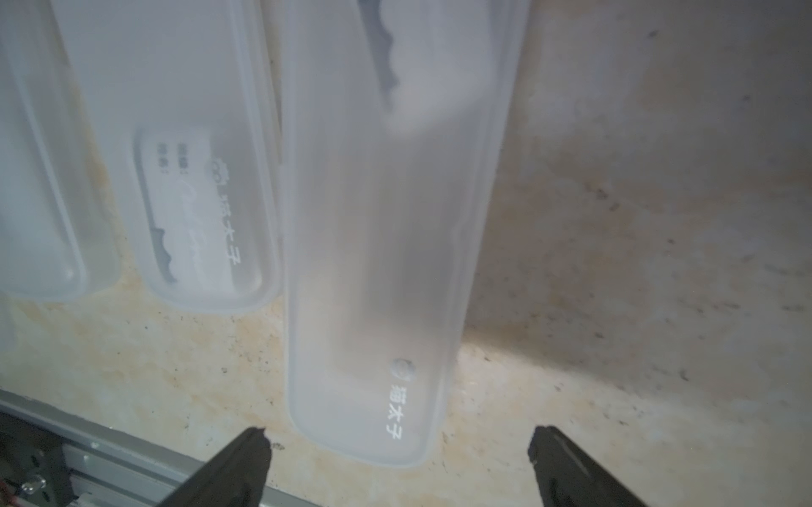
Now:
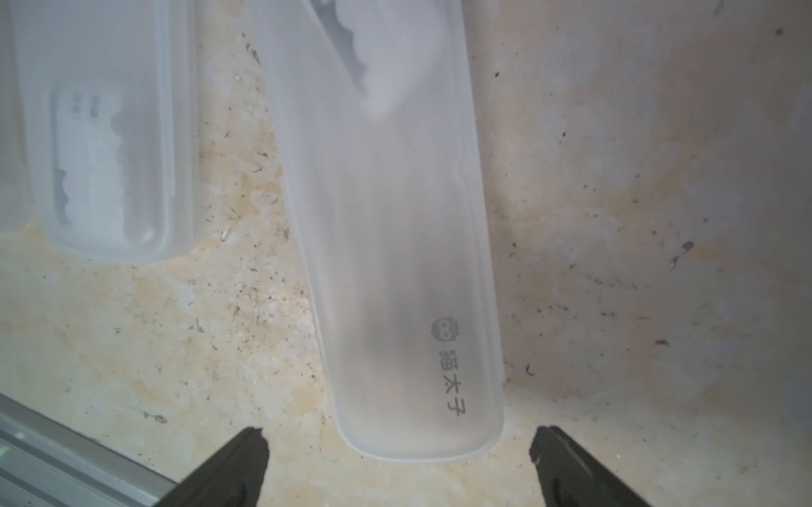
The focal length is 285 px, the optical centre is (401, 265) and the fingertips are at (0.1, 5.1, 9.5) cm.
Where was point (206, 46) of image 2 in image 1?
[278, 62]
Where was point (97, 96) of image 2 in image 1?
[183, 143]
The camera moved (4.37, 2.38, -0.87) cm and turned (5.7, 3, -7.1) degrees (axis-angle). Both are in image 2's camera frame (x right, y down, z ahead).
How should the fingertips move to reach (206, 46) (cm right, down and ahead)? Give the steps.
In image 1: (278, 62)
Lens distortion: small
With the camera's turn undone = (278, 62) rotated by (-5.7, -3, 7.1) degrees = (292, 85)
Disparity in x = 292 - 206 = 86 px
Pixels from centre = 292 - 401 = -109 px
Depth = (focal length × move right - pixels from centre × move ahead) / disparity = (285 × 4.37 - (-109) × (-0.87)) / 86 = (1245.45 - 94.83) / 86 = 1150.62 / 86 = 13.4 cm
Right of the camera ≈ -9.2 cm
Down from the camera ≈ -9.6 cm
From the fingertips = (right, down, depth) - fingertips = (-9.2, -9.6, 13.4) - (0.1, 5.1, 9.5) = (-9.3, -14.7, 3.9) cm
Between the fingers? no
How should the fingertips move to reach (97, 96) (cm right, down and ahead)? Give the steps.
In image 1: (183, 143)
Lens distortion: small
With the camera's turn undone = (183, 143) rotated by (-5.7, -3, 7.1) degrees = (184, 145)
Disparity in x = 184 - 97 = 87 px
Pixels from centre = 184 - 401 = -217 px
Depth = (focal length × move right - pixels from centre × move ahead) / disparity = (285 × 4.37 - (-217) × (-0.87)) / 87 = (1245.45 - 188.79) / 87 = 1056.66 / 87 = 12.1 cm
Right of the camera ≈ -13.0 cm
Down from the camera ≈ -6.7 cm
From the fingertips = (right, down, depth) - fingertips = (-13.0, -6.7, 12.1) - (0.1, 5.1, 9.5) = (-13.1, -11.8, 2.6) cm
Between the fingers? no
